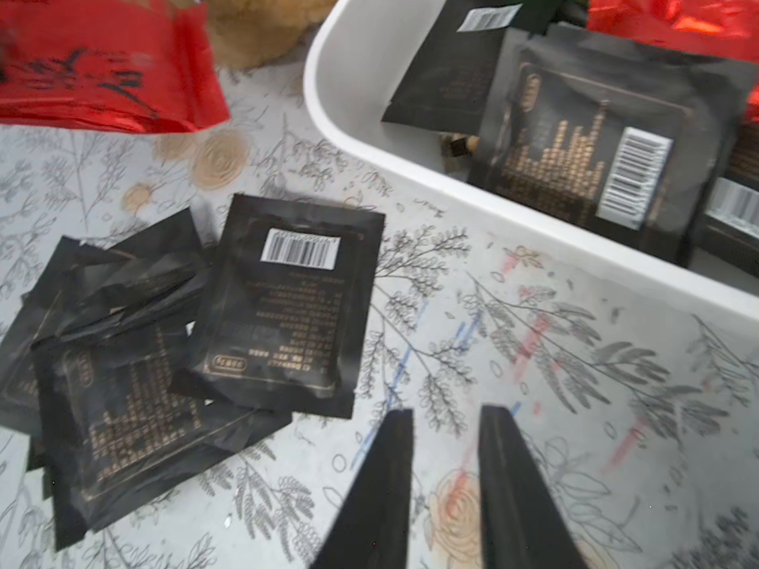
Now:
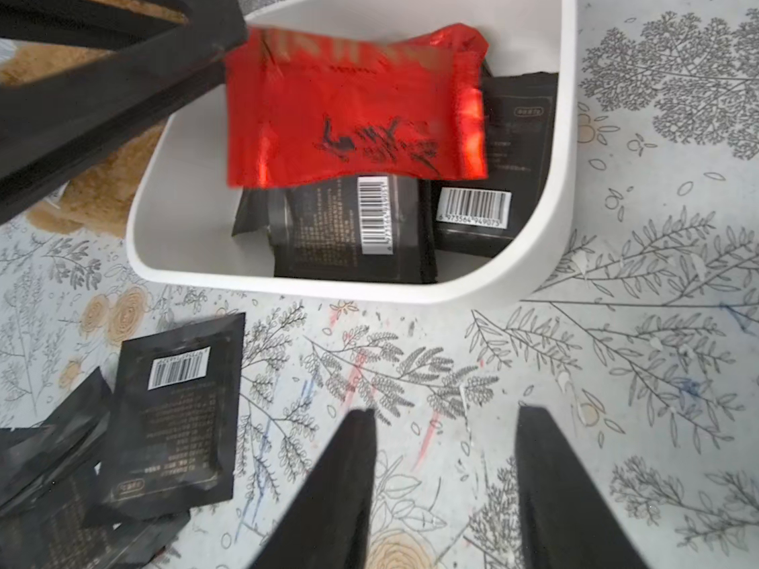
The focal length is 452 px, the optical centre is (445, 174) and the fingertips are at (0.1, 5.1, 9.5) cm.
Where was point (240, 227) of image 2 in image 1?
[398, 115]
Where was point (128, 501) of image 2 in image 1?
[224, 378]
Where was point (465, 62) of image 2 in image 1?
out of view
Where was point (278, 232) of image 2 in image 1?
[484, 149]
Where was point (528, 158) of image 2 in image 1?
out of view
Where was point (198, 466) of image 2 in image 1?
[314, 369]
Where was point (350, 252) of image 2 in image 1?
[579, 207]
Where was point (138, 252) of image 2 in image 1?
[319, 99]
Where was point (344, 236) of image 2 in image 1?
[579, 187]
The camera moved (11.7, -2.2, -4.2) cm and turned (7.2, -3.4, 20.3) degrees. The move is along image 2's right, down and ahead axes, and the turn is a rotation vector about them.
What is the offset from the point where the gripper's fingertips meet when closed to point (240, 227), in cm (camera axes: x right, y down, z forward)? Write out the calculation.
Match in image 1: (398, 115)
Lens distortion: small
Without the rotation = (398, 115) rotated by (-7.2, 3.4, -20.3) degrees = (417, 186)
Parallax in x = 417 - 240 = 177 px
Pixels from centre = 417 - 445 = -28 px
Depth = (focal length * move right - pixels from centre * move ahead) / parallax = (452 * 11.7 - (-28) * (-4.2)) / 177 = (5288.4 - 117.6) / 177 = 5170.8 / 177 = 29.2 cm
Right of the camera: about -13.3 cm
Down from the camera: about 3.2 cm
From the fingertips = (right, down, depth) - fingertips = (-13.3, 3.2, 29.2) - (0.1, 5.1, 9.5) = (-13.4, -1.9, 19.7) cm
Would closing now pinch that exact spot? no
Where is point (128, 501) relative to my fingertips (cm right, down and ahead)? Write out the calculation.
Match in image 1: (224, 378)
Lens distortion: small
Without the rotation = (224, 378) rotated by (-7.2, 3.4, -20.3) degrees = (338, 509)
Parallax in x = 338 - 128 = 210 px
Pixels from centre = 338 - 445 = -107 px
Depth = (focal length * move right - pixels from centre * move ahead) / parallax = (452 * 11.7 - (-107) * (-4.2)) / 210 = (5288.4 - 449.4) / 210 = 4839 / 210 = 23.0 cm
Right of the camera: about -16.2 cm
Down from the camera: about 15.5 cm
From the fingertips = (right, down, depth) - fingertips = (-16.2, 15.5, 23.0) - (0.1, 5.1, 9.5) = (-16.3, 10.4, 13.5) cm
Would closing now pinch that exact spot? no
